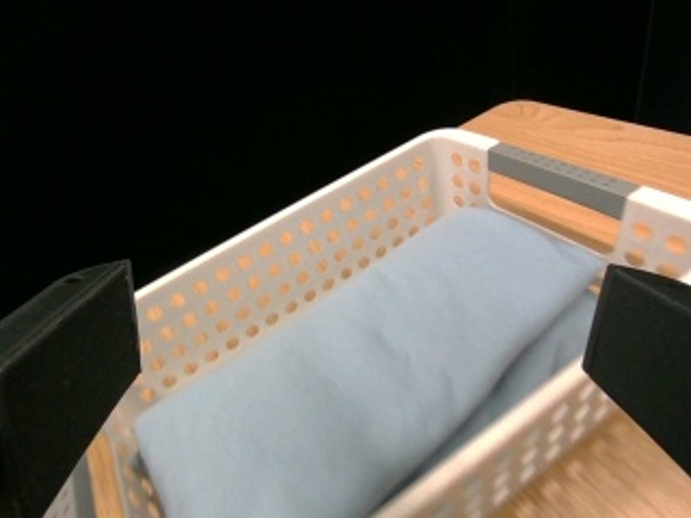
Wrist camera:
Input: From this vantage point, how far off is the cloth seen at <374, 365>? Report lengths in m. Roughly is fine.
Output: Roughly 0.21m from the viewpoint.
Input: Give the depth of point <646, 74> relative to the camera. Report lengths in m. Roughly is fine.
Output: It's 1.22m away.
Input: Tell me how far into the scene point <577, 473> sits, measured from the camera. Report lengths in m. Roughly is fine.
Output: Somewhere near 0.20m.
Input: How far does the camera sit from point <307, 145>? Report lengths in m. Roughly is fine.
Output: Point <307, 145> sits about 1.08m away.
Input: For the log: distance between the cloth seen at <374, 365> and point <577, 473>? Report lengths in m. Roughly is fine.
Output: I'd say 0.09m.
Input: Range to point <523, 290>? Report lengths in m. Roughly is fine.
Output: Around 0.22m.
